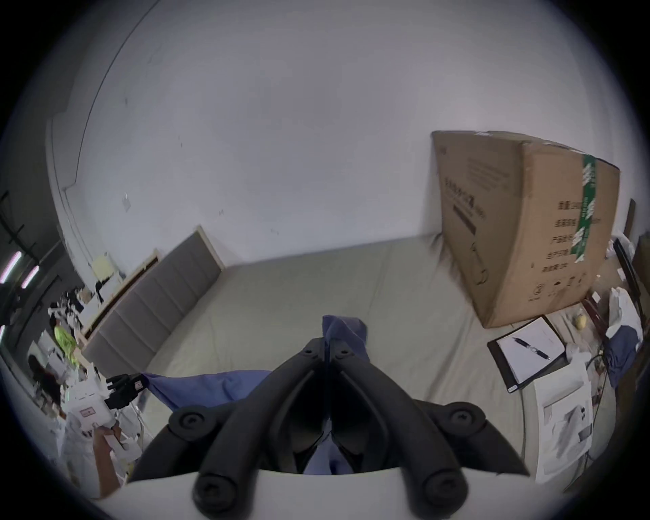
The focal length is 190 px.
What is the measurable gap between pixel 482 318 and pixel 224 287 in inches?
50.66

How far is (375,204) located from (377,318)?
0.555 metres

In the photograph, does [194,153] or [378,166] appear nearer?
[378,166]

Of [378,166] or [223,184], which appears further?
[223,184]

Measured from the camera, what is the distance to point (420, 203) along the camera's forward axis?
83.7cm

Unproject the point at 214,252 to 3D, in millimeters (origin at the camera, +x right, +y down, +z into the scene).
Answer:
(-836, -61, 1306)

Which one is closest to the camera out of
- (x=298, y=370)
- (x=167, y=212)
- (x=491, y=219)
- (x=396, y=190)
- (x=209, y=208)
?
(x=298, y=370)

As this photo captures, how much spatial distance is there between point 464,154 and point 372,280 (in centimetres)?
56.3

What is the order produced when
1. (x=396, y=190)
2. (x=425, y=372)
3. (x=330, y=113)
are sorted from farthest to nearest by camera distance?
(x=396, y=190)
(x=330, y=113)
(x=425, y=372)

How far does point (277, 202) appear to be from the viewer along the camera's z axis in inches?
39.51

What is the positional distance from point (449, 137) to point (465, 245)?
0.382 m

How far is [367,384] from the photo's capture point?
0.212 feet

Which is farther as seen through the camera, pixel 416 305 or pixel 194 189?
pixel 194 189

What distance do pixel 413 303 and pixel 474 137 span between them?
1.751 feet

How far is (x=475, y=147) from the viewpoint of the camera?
0.335 meters

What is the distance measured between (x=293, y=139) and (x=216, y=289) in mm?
999

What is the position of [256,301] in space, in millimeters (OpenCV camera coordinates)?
(-330, 196, 878)

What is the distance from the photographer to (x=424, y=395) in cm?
34.5

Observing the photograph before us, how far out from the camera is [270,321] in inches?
28.90

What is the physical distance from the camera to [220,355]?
638mm

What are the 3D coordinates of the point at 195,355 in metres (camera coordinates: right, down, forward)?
(-0.579, 0.425, 0.666)

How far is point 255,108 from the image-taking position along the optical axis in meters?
0.716

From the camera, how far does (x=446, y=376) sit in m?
0.361
